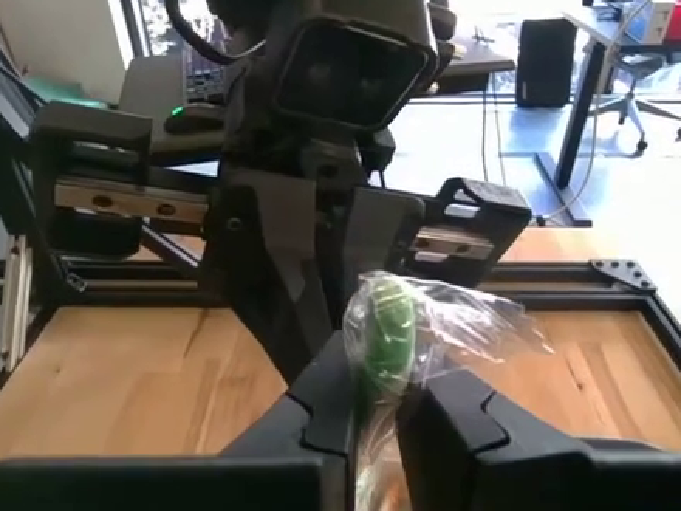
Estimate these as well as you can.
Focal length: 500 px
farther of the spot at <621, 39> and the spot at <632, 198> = The spot at <632, 198>.
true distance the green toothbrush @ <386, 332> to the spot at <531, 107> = 372 centimetres.
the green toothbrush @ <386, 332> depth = 9 centimetres.
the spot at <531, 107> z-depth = 343 centimetres.
